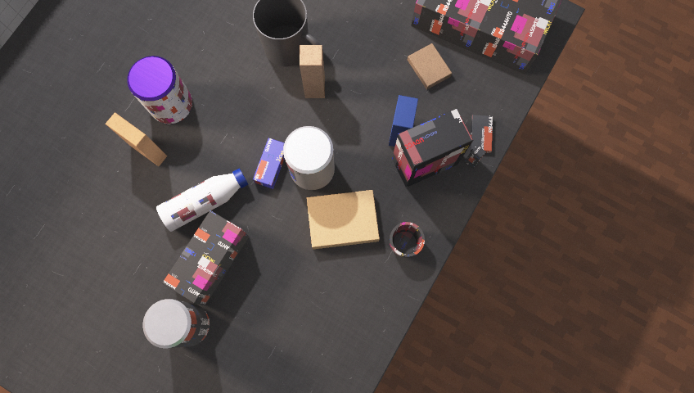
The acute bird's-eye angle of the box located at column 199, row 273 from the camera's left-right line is 59 deg.
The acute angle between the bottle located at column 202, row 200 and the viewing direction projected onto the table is 60 deg.
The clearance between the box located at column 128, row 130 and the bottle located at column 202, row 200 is 6.8 cm.
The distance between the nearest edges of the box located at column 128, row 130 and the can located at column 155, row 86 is 3.8 cm.
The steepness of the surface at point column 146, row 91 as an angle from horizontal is 0 deg.
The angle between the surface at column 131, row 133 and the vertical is 90 deg.
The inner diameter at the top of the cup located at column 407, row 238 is 4.6 cm.
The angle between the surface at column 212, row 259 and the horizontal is 0 deg.
